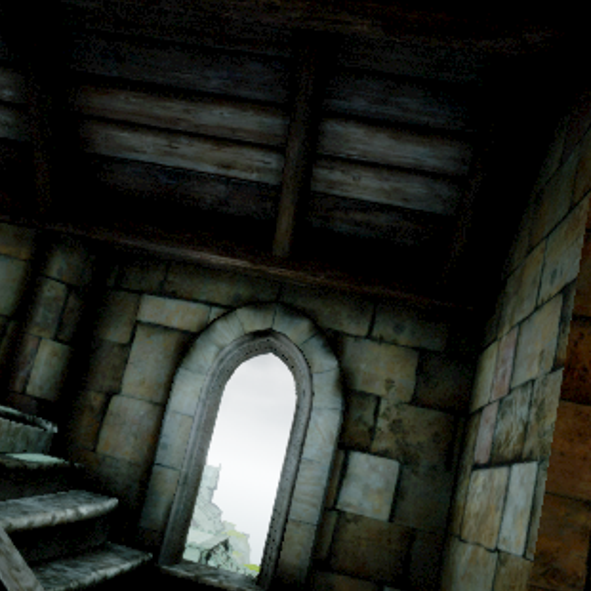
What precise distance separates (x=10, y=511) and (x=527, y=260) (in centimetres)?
336

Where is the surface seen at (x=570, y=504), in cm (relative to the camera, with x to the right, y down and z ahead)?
(121, 94, 270)

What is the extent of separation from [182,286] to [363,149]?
5.74 feet

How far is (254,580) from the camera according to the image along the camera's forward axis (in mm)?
4501

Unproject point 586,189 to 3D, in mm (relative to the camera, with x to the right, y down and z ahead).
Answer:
(1420, -495, 3237)

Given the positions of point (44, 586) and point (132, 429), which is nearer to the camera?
point (44, 586)

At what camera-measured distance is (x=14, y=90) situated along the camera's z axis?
4555mm

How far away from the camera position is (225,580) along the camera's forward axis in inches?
166

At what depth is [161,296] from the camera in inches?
193

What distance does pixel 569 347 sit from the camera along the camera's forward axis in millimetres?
2921

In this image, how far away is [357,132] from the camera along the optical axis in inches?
169

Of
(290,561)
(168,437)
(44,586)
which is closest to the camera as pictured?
(44,586)

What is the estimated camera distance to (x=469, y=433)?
14.2 feet

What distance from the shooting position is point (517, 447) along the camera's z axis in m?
3.24

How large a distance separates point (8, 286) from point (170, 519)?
222 cm

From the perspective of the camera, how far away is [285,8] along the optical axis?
3755mm

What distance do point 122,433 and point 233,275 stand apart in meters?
1.53

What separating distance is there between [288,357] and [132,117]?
6.94ft

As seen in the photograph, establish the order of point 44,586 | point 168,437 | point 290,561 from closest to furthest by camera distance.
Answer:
point 44,586 → point 290,561 → point 168,437

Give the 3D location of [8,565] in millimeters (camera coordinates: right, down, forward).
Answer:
(-1216, 1139, 2362)

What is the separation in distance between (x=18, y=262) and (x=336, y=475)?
2996 mm

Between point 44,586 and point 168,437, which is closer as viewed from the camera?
point 44,586

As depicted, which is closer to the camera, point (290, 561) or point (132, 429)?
point (290, 561)
